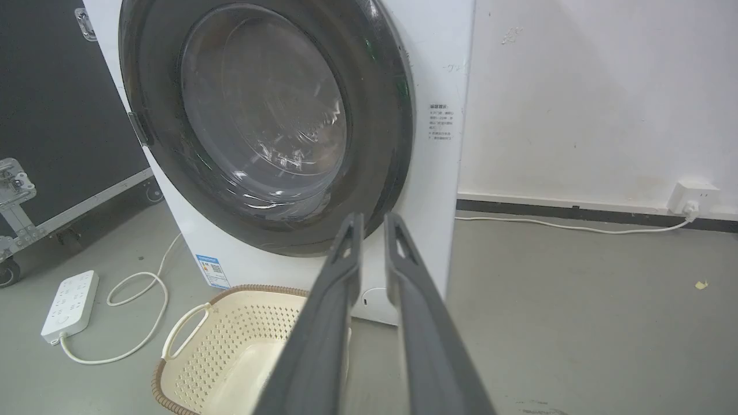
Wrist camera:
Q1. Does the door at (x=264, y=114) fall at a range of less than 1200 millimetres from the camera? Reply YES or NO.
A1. YES

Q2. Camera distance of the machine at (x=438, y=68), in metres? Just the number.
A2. 0.337

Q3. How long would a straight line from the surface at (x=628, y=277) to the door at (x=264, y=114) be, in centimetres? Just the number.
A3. 95.0

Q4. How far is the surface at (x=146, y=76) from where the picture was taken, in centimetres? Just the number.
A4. 43.9

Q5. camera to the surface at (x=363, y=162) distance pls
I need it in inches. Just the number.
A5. 15.2

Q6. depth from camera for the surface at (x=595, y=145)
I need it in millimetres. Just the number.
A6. 807

